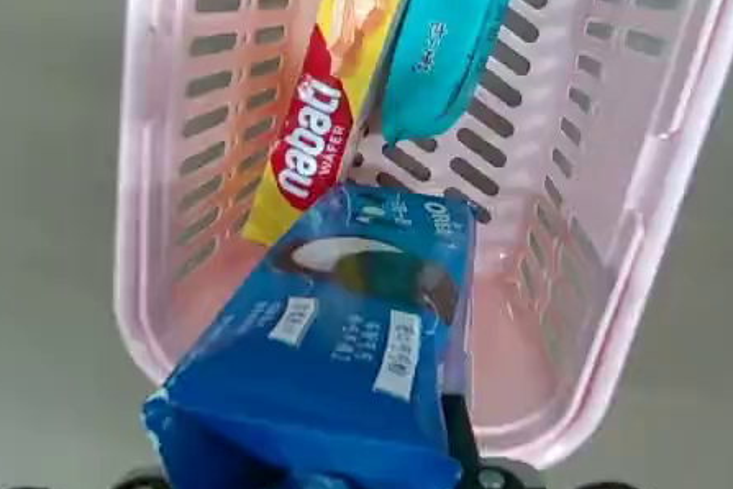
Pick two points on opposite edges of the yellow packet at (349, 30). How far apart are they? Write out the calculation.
True size ≈ 3.1 cm
Edge pixels: (317, 20), (388, 42)
Apparent size = √((388 - 317)² + (42 - 20)²) = 74 px
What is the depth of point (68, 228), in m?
0.421
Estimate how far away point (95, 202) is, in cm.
41.2
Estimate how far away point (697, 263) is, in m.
0.378
